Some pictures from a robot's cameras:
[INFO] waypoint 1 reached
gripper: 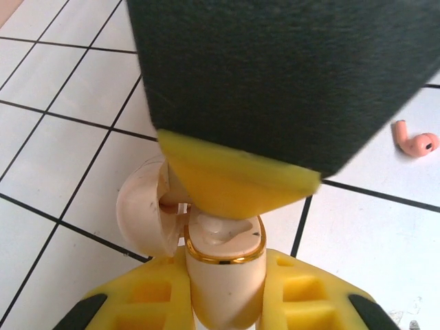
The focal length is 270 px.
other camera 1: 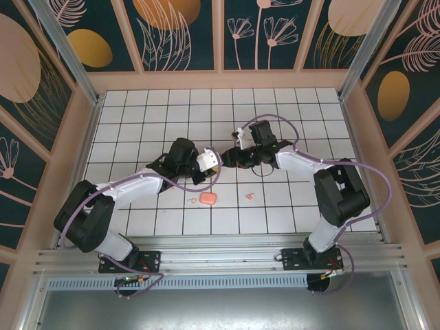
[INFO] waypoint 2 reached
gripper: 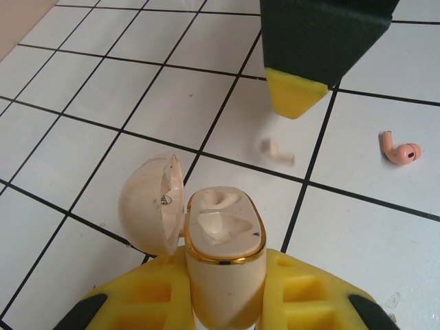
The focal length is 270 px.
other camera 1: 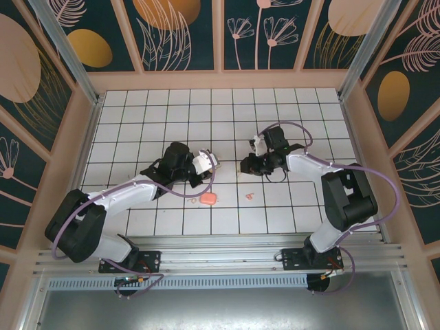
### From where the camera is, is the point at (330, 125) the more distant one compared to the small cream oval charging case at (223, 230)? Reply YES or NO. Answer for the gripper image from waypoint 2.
YES.

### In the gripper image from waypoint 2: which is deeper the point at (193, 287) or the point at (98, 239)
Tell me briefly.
Farther: the point at (98, 239)

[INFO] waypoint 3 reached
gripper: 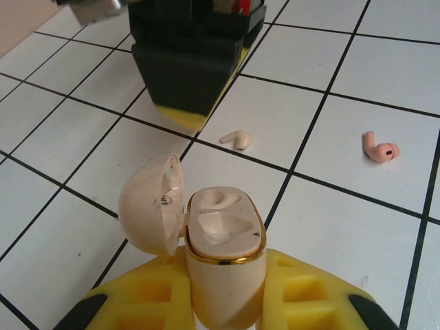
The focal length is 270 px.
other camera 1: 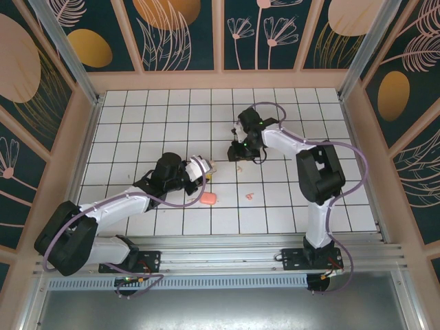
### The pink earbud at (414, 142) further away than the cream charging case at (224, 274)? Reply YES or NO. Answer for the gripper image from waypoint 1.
YES.

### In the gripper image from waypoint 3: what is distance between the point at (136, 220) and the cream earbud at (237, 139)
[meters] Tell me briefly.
Somewhere around 0.205 metres.

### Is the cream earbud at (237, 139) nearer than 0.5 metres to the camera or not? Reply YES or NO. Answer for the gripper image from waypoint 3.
YES.

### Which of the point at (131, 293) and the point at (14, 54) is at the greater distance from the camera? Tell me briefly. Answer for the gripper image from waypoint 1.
The point at (14, 54).

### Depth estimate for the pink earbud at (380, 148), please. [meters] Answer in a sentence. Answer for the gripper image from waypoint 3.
The camera is 0.216 metres from the pink earbud at (380, 148).

